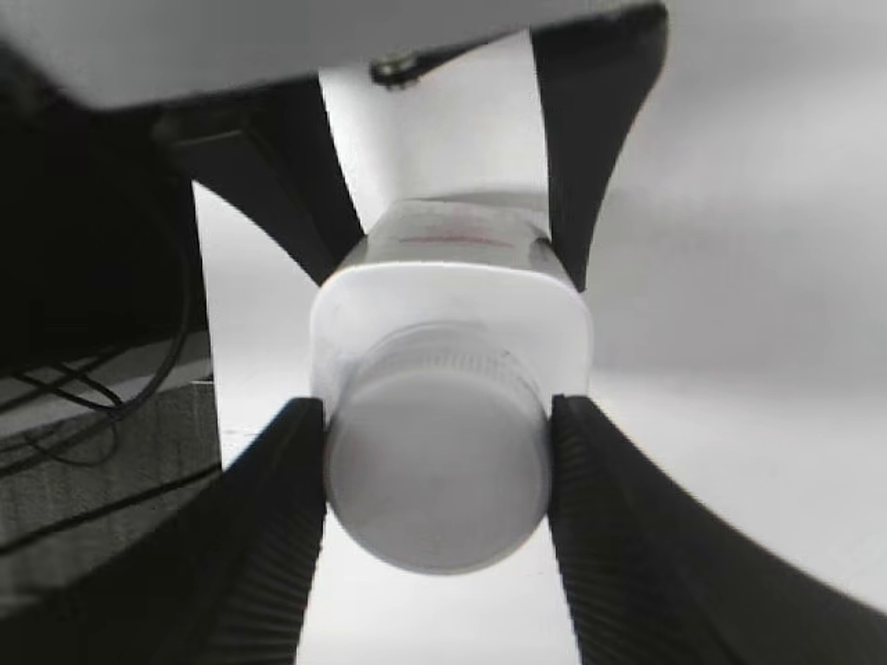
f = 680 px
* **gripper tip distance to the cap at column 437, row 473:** 1.1 cm
